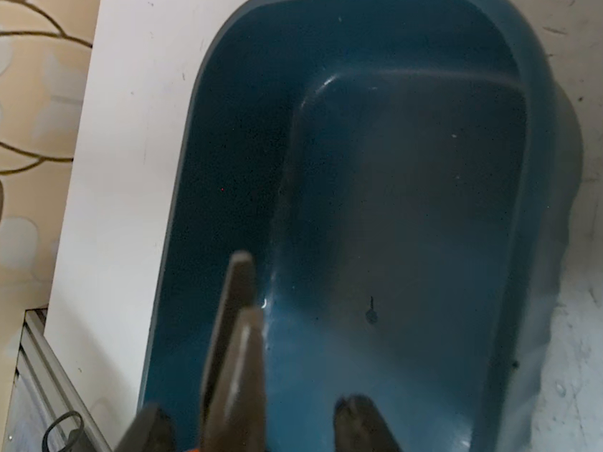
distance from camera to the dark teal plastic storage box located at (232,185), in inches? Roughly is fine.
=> I'd estimate 10 in.
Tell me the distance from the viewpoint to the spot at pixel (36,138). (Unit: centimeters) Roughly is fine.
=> It's about 56 cm away.
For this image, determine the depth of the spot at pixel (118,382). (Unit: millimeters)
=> Maybe 404 mm.
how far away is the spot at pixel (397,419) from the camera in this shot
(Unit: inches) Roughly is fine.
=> Around 8 in.
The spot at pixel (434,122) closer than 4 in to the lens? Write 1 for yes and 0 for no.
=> 0
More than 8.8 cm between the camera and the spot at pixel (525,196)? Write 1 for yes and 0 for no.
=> 1
